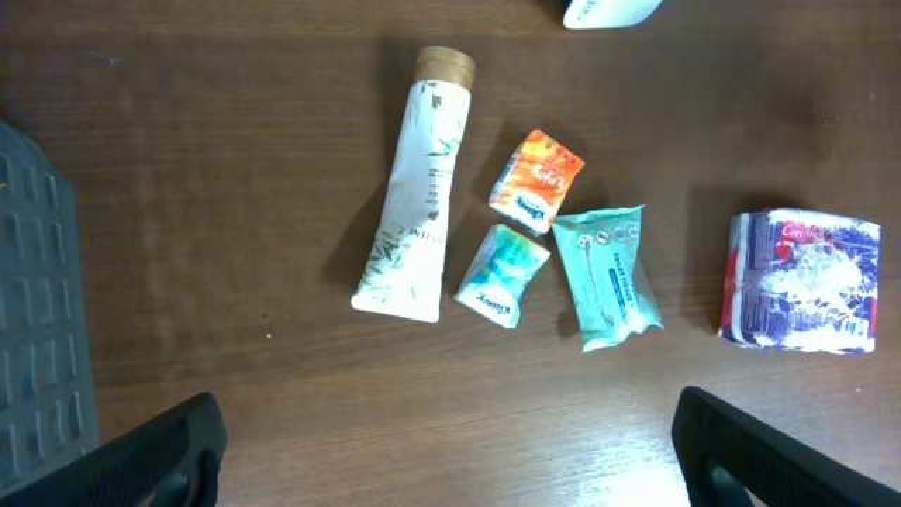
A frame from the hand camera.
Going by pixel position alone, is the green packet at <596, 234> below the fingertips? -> Nope
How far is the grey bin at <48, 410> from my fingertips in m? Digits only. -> 0.294
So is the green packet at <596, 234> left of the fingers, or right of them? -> right
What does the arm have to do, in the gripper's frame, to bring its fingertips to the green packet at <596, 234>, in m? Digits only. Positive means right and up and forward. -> 0.122, -0.082, 0.284
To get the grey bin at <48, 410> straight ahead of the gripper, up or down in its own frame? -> down
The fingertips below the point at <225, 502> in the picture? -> Nope
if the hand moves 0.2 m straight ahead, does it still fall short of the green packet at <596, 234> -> Yep
